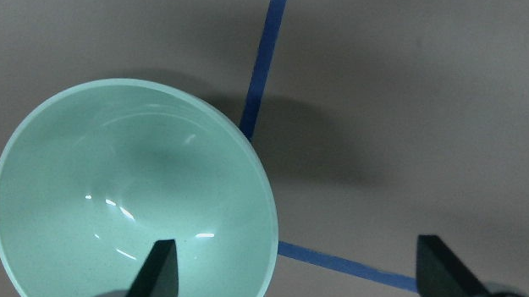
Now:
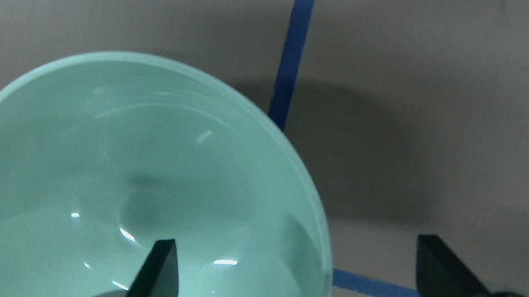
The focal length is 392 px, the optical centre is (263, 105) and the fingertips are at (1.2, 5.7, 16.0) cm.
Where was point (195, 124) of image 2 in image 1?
[182, 129]
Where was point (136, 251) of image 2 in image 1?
[135, 228]
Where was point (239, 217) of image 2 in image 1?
[216, 202]
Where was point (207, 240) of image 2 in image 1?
[190, 220]
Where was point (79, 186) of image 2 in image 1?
[91, 177]
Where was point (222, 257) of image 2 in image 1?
[201, 232]
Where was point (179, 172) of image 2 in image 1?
[169, 165]
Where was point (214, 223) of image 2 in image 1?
[196, 206]
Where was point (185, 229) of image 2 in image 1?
[173, 211]
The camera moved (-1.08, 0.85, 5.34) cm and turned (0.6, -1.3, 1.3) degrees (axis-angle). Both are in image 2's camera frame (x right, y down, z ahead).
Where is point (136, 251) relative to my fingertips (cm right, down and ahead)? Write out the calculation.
Same point in image 1: (135, 228)
Lens distortion: small
Corrected for the turn = (135, 228) rotated by (-0.6, 1.3, -1.3) degrees = (147, 234)
Shift in y = 234 - 251 = -17 px
Pixels from centre = 234 - 105 = 129 px
Depth = (focal length × move down - pixels from centre × move ahead) / shift = (392 × 0.85 - 129 × 5.34) / (-17) = (333.2 - 688.86) / (-17) = -355.66 / (-17) = 20.9 cm
Right of the camera = (x - centre x) × depth / focal length = (136 - 263) × 20.9 / 392 = -6.8 cm
Down from the camera = (y - centre y) × depth / focal length = (251 - 105) × 20.9 / 392 = 7.8 cm
From the fingertips = (right, down, depth) - fingertips = (-6.8, 7.8, 20.9) - (1.2, 5.7, 16.0) = (-8.0, 2.1, 4.9) cm
Between the fingers? no
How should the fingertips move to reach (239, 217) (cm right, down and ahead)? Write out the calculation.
Same point in image 1: (216, 202)
Lens distortion: small
Corrected for the turn = (216, 202) rotated by (-0.6, 1.3, -1.3) degrees = (227, 207)
Shift in x = 227 - 239 = -12 px
Pixels from centre = 227 - 263 = -36 px
Depth = (focal length × move right - pixels from centre × move ahead) / shift = (392 × (-1.08) - (-36) × 5.34) / (-12) = (-423.36 - (-192.24)) / (-12) = -231.12 / (-12) = 19.3 cm
Right of the camera = (x - centre x) × depth / focal length = (239 - 263) × 19.3 / 392 = -1.2 cm
Down from the camera = (y - centre y) × depth / focal length = (217 - 105) × 19.3 / 392 = 5.5 cm
From the fingertips = (right, down, depth) - fingertips = (-1.2, 5.5, 19.3) - (1.2, 5.7, 16.0) = (-2.4, -0.2, 3.3) cm
Between the fingers? no
